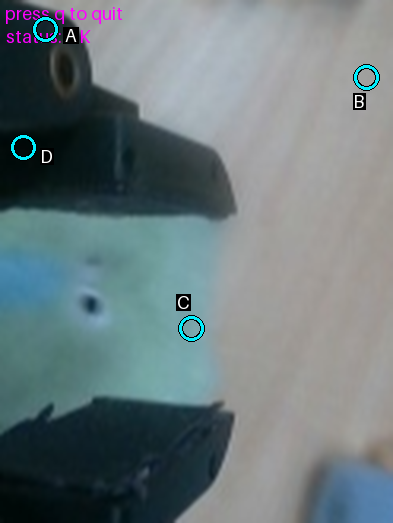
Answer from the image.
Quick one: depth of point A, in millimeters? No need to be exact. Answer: 68 mm
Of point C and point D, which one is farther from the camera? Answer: Point C
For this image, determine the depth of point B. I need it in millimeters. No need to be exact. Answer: 225 mm
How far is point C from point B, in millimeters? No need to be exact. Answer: 114 mm
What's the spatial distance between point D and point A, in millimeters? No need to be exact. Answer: 14 mm
